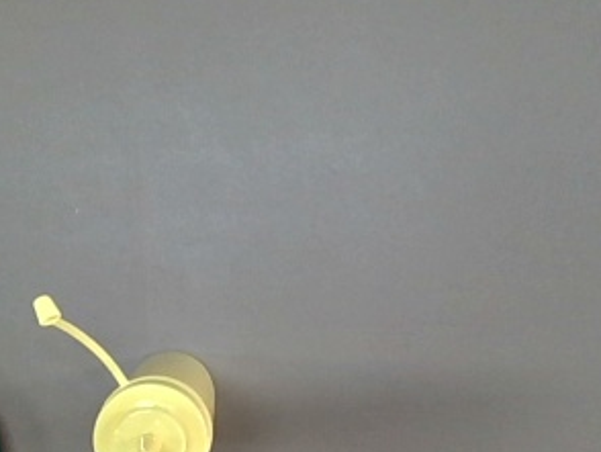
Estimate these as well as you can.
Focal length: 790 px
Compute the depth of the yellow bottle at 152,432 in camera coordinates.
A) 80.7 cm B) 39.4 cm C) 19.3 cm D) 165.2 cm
B) 39.4 cm

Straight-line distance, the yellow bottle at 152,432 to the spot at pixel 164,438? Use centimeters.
0.7 cm

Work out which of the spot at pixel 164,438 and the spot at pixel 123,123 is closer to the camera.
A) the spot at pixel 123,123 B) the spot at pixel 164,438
B) the spot at pixel 164,438

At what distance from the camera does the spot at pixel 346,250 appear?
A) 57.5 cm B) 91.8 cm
A) 57.5 cm

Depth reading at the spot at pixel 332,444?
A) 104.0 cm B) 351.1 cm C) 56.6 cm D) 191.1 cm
C) 56.6 cm

